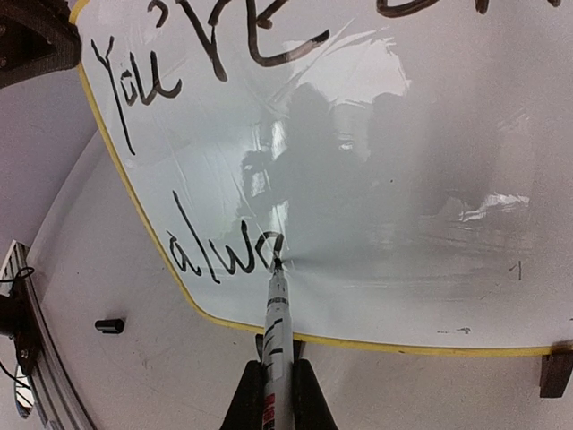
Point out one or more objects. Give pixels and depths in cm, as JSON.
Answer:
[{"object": "white marker", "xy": [277, 322], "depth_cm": 10.0}]

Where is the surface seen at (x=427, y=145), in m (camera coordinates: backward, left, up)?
(-0.090, -0.047, 0.023)

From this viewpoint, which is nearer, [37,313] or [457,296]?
[457,296]

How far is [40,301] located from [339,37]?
52.1cm

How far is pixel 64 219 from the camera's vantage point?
1.404 feet

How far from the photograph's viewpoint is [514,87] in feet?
0.221

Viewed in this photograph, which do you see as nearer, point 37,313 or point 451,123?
point 451,123

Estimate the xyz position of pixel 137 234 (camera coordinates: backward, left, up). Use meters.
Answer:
(-0.308, 0.153, -0.019)

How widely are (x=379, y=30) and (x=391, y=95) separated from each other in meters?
0.021

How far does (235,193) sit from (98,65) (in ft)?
0.320

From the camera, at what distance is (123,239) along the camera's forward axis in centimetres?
31.7

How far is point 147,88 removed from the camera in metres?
0.119

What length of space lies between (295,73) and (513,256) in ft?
0.338

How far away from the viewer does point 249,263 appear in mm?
149

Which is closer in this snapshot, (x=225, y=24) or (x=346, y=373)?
(x=225, y=24)

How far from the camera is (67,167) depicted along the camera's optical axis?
0.514 metres

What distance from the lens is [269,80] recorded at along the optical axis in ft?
0.322

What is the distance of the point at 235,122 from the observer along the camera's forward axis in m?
0.112
